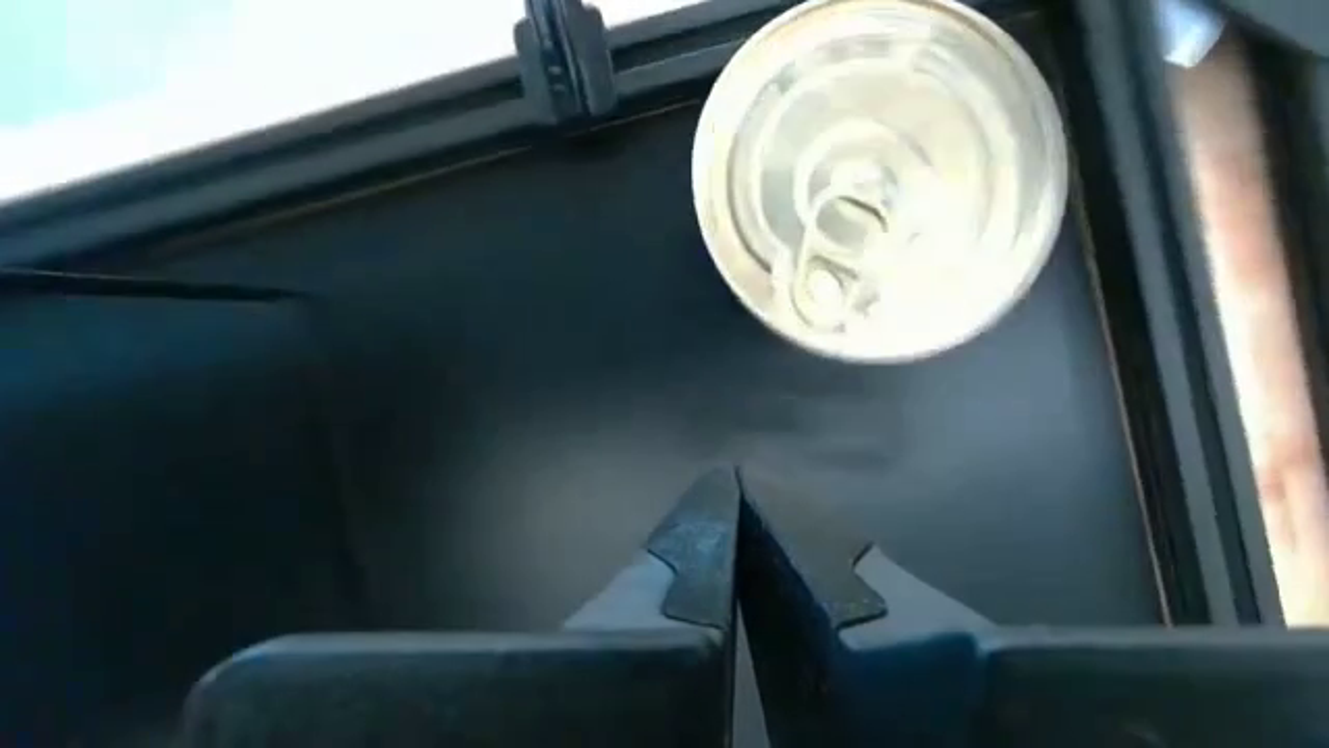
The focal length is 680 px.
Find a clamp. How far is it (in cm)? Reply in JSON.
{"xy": [555, 63], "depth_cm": 19.5}
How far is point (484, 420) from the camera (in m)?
0.220
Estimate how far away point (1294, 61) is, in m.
0.198
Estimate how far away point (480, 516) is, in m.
0.222
